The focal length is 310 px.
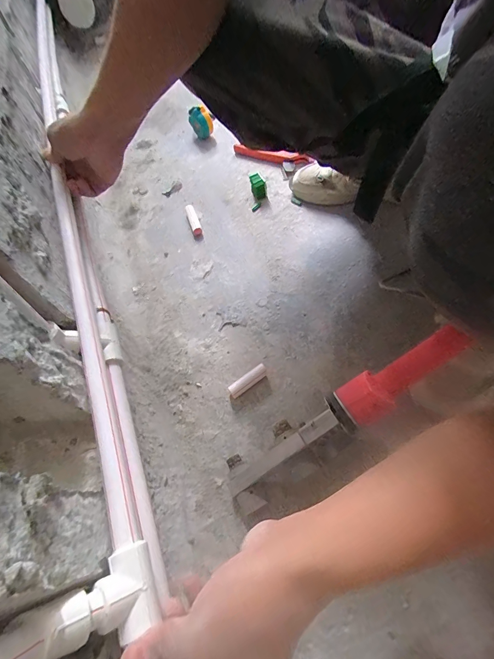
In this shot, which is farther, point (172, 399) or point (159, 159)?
point (159, 159)

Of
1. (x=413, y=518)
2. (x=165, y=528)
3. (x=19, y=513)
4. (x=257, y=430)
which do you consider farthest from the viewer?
(x=257, y=430)

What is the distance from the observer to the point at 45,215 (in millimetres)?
390

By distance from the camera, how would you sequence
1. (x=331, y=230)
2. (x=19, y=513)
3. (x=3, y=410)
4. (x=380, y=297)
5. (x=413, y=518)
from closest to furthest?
1. (x=19, y=513)
2. (x=413, y=518)
3. (x=3, y=410)
4. (x=380, y=297)
5. (x=331, y=230)

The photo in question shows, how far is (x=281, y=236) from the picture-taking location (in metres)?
0.66

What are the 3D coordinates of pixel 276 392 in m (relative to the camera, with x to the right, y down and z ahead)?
(0.047, 0.099, 0.494)

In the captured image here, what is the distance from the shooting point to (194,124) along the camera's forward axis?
857 millimetres

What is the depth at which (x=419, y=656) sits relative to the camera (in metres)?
0.31

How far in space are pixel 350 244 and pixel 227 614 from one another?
0.61 m

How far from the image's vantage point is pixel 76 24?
116.3 cm

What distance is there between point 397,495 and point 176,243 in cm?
60.4

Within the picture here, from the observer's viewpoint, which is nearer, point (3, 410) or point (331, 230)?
point (3, 410)

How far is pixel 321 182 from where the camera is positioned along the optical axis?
2.164 feet

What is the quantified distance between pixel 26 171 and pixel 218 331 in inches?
13.40

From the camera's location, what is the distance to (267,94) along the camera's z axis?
0.40 meters

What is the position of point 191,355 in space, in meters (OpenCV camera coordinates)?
(-0.093, 0.044, 0.532)

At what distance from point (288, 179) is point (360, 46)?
1.389 feet

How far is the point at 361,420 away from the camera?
34.9 centimetres

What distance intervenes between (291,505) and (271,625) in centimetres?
24.8

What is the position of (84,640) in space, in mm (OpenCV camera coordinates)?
(-101, 192, 195)

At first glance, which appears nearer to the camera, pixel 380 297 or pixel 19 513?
pixel 19 513

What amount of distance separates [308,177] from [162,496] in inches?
25.61

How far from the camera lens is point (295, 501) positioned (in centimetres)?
41.3
